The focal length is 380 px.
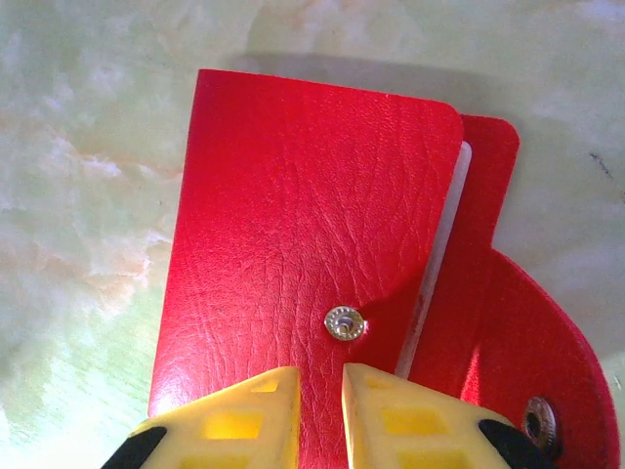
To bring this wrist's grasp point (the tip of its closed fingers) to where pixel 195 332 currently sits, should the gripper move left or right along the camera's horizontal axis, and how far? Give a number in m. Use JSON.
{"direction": "left", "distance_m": 0.035}

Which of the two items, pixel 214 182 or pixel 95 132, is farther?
pixel 95 132

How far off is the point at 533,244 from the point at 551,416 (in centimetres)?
4.1

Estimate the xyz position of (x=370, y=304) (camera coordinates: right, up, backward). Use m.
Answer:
(0.013, -0.016, -0.089)

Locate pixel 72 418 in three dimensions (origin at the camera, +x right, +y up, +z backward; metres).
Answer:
(-0.099, -0.075, -0.153)

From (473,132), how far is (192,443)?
0.084 meters

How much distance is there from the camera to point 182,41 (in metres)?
0.119

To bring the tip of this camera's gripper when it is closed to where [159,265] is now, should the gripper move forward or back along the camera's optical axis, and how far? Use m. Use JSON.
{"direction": "forward", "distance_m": 0.037}

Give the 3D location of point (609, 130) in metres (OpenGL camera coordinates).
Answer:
(0.065, 0.023, -0.084)

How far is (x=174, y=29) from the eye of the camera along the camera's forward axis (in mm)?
120

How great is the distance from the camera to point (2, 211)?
0.157 metres

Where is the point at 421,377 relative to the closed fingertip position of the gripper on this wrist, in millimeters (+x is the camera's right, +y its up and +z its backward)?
(24, 1, 0)

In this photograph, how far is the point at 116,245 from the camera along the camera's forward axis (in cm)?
13.6

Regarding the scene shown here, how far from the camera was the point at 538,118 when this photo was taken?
0.289 ft

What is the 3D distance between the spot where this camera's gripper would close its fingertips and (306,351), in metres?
0.009

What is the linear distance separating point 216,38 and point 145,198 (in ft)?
0.187

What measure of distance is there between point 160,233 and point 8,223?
79mm

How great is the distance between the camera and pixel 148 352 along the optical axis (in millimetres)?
135

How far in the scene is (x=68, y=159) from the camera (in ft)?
0.462

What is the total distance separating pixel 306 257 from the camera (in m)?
0.093

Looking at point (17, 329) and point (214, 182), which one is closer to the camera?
point (214, 182)

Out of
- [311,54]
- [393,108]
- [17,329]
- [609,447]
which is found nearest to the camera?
[609,447]

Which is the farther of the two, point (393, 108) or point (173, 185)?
point (173, 185)

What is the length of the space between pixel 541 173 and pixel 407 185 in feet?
0.111

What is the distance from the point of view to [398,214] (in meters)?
0.084

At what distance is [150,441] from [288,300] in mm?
44

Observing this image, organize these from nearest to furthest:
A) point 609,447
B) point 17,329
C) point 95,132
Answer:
point 609,447
point 95,132
point 17,329
